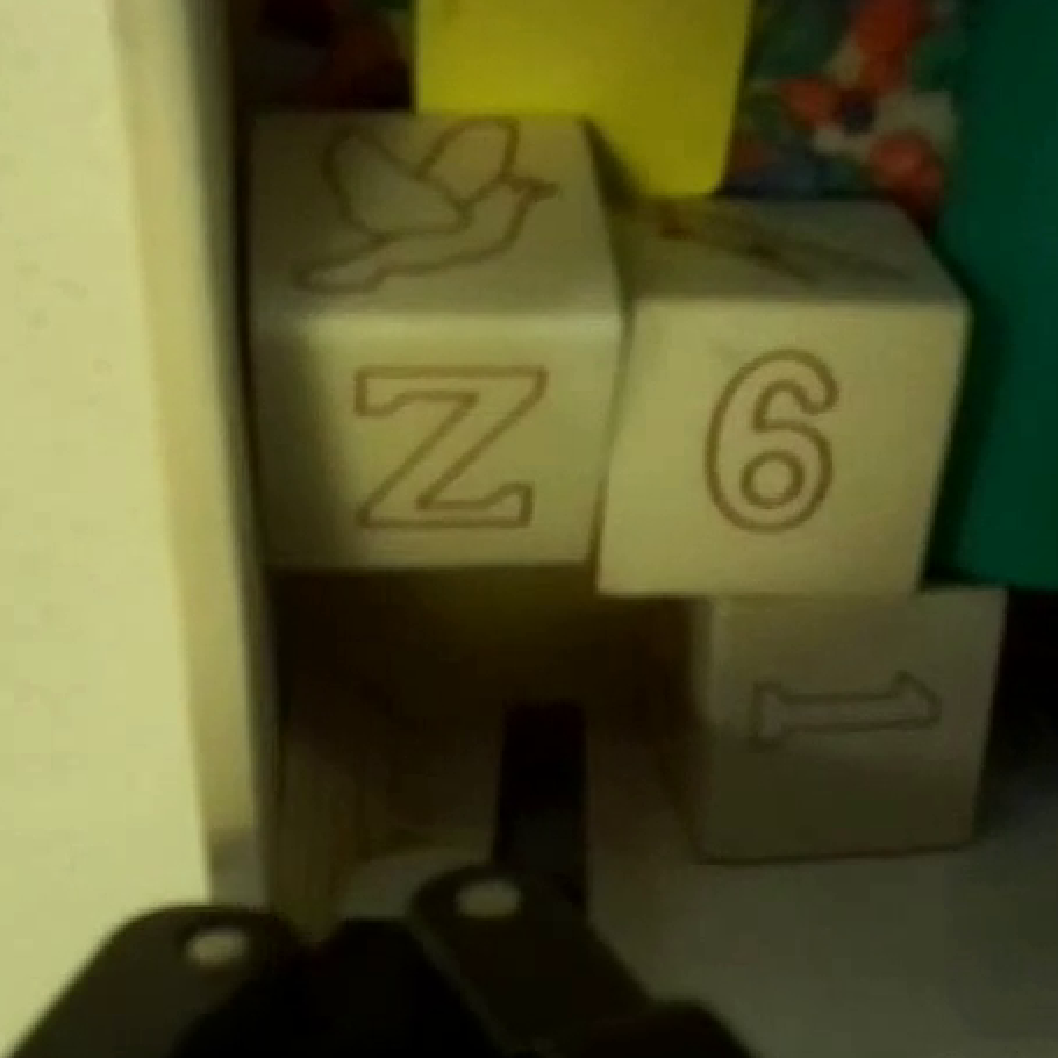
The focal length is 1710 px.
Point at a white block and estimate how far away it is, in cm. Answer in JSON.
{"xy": [435, 329], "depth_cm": 13.1}
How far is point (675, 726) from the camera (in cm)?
17.0
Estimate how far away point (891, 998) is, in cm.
15.8
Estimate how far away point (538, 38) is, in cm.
14.8
